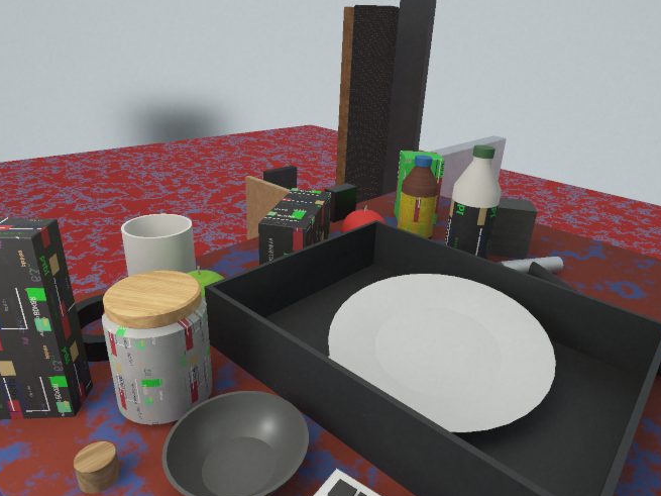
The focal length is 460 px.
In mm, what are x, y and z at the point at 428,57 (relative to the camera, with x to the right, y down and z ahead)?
(458, -886, 2097)

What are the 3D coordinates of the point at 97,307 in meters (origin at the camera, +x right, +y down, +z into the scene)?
(-0.274, 0.070, 0.566)

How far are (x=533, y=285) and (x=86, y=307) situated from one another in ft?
1.746

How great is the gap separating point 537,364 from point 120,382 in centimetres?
39.5

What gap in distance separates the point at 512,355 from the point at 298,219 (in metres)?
0.331

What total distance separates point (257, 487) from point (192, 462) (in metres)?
0.058

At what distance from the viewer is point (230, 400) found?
1.366 ft

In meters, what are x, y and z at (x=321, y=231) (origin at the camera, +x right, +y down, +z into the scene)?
(-0.012, -0.026, 0.727)

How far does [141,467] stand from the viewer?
15.16 inches

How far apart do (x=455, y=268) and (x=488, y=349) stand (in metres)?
0.151

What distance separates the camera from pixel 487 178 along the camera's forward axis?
25.24 inches

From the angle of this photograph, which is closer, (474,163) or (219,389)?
(219,389)

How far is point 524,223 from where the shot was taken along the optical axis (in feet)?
2.458

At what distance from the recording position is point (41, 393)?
16.46 inches

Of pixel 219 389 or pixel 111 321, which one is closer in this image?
pixel 111 321

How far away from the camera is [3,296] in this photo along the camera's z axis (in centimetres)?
37.7

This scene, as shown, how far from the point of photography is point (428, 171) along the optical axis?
2.509ft

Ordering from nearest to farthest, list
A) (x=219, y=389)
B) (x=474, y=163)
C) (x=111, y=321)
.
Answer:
(x=111, y=321)
(x=219, y=389)
(x=474, y=163)

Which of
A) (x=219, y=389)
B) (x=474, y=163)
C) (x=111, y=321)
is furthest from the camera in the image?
(x=474, y=163)

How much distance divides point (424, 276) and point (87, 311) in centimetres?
40.8

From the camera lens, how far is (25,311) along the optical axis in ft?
1.259

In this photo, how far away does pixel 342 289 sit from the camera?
651mm
